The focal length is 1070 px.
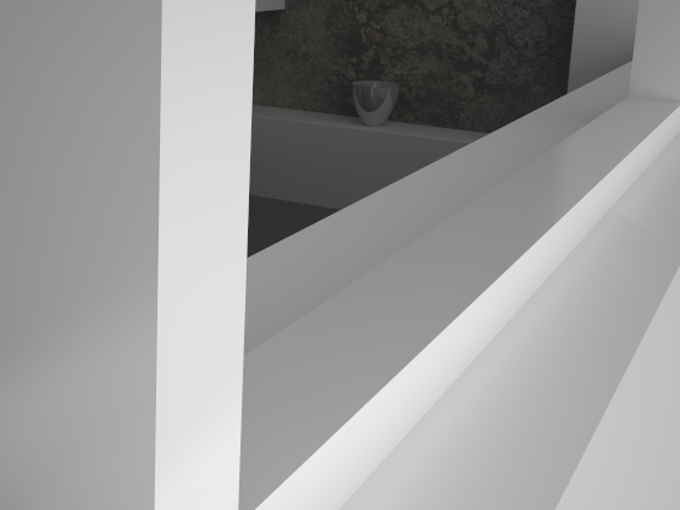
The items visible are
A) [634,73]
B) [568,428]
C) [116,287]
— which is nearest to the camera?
[116,287]

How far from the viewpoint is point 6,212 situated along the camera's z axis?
487 mm

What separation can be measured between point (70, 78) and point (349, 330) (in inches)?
17.6

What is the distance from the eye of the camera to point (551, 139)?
6.77 ft

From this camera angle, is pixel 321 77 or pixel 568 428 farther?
pixel 321 77

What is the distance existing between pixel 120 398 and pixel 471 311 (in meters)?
0.51

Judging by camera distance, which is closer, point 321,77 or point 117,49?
point 117,49

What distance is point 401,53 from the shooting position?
4.94 metres

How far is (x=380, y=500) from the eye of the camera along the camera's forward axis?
732 mm

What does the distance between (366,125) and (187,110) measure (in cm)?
447

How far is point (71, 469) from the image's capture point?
0.51 meters

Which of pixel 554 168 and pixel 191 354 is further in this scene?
pixel 554 168

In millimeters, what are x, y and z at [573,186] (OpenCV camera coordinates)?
(303, -90, 1410)

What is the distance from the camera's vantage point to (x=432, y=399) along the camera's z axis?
2.88 ft

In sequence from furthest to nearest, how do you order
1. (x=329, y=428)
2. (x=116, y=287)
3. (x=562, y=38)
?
(x=562, y=38) → (x=329, y=428) → (x=116, y=287)

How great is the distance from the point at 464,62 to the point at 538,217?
12.1 feet

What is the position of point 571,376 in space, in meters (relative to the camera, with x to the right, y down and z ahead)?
(0.20, 0.10, 0.96)

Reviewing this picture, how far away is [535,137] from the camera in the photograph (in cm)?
208

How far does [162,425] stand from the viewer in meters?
0.49

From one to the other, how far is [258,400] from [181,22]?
1.13 ft

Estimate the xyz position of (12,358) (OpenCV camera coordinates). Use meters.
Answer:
(-0.15, 0.05, 0.51)

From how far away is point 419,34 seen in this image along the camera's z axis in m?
4.88

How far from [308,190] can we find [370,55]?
701 millimetres
